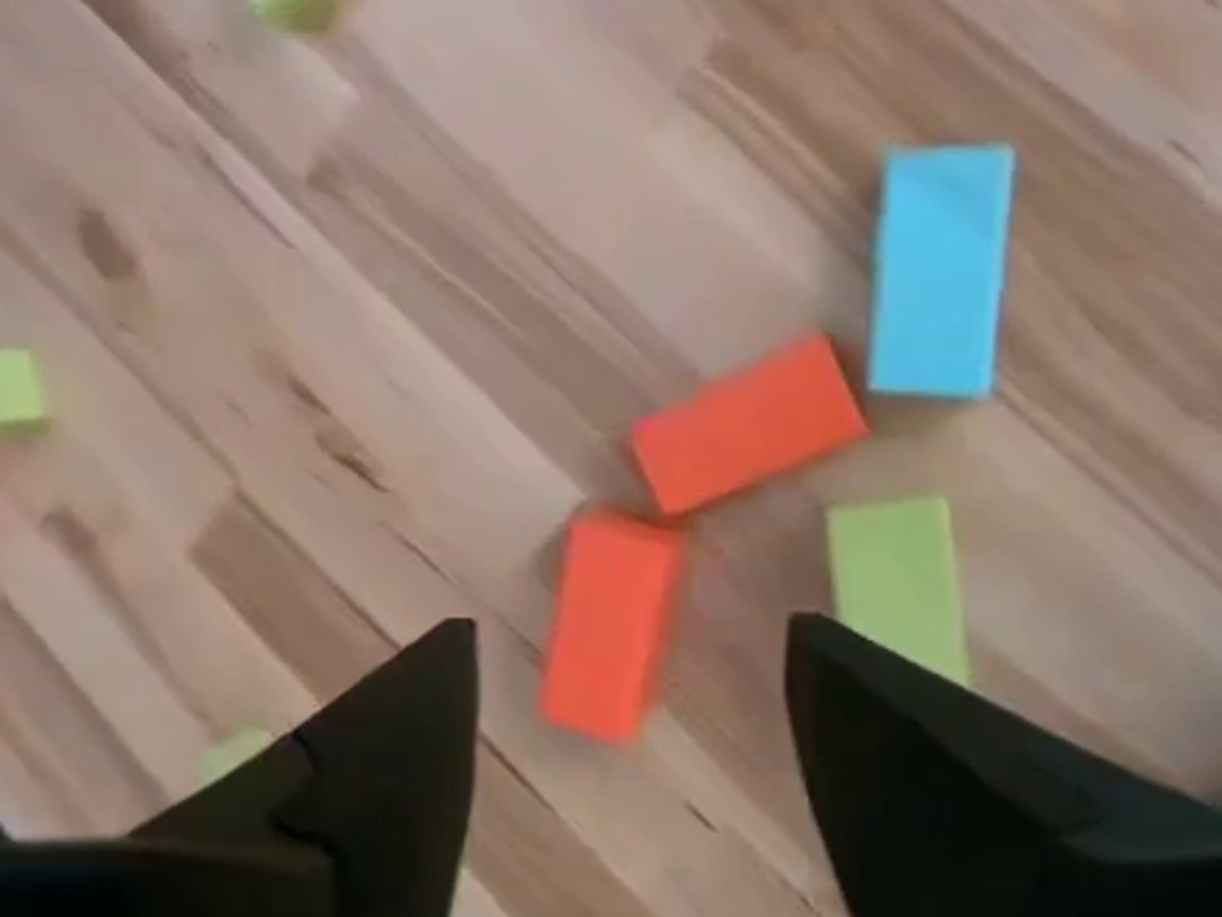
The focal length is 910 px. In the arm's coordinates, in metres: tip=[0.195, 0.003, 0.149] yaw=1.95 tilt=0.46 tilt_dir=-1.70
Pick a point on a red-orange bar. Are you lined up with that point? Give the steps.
Red-orange bar: at (773, 415)
Where the gripper would land: (828, 488)
Error right in the image ≈ -0.013 m
Error up in the image ≈ 0.021 m
Image right, in the arm's axes = (cos(yaw), sin(yaw)) = (cos(1.95), sin(1.95)) = (-0.370, 0.929)
Image up, in the arm's axes = (-sin(yaw), cos(yaw)) = (-0.929, -0.370)
Move = error right · image right + error up · image up = -0.013 · (-0.370, 0.929) + 0.021 · (-0.929, -0.370) = (-0.015, -0.020) m
New position = tip + move = (0.195, 0.003) + (-0.015, -0.020) = (0.180, -0.017) m
Length of the move = √((-0.015)² + (-0.020)²) = 0.025 m
Lined up (within 0.02 m)? 0.025 ≥ 0.02, so no
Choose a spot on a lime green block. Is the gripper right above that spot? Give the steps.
Lime green block: at (896, 588)
Where the gripper would land: (828, 488)
Error right in the image ≈ 0.021 m
Error up in the image ≈ -0.020 m
Image right, in the arm's axes = (cos(yaw), sin(yaw)) = (cos(1.95), sin(1.95)) = (-0.370, 0.929)
Image up, in the arm's axes = (-sin(yaw), cos(yaw)) = (-0.929, -0.370)
Move = error right · image right + error up · image up = 0.021 · (-0.370, 0.929) + (-0.020) · (-0.929, -0.370) = (0.011, 0.027) m
New position = tip + move = (0.195, 0.003) + (0.011, 0.027) = (0.206, 0.030) m
Length of the move = √(0.011² + 0.027²) = 0.029 m
Lined up (within 0.02 m)? 0.029 ≥ 0.02, so no
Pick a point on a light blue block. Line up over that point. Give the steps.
Light blue block: at (946, 197)
Where the gripper would land: (828, 488)
Error right in the image ≈ 0.027 m
Error up in the image ≈ 0.076 m
Image right, in the arm's axes = (cos(yaw), sin(yaw)) = (cos(1.95), sin(1.95)) = (-0.370, 0.929)
Image up, in the arm's axes = (-sin(yaw), cos(yaw)) = (-0.929, -0.370)
Move = error right · image right + error up · image up = 0.027 · (-0.370, 0.929) + 0.076 · (-0.929, -0.370) = (-0.081, -0.003) m
New position = tip + move = (0.195, 0.003) + (-0.081, -0.003) = (0.114, 0.000) m
Length of the move = √((-0.081)² + (-0.003)²) = 0.081 m
Lined up before moving (within 0.02 m)? 0.081 ≥ 0.02, so no
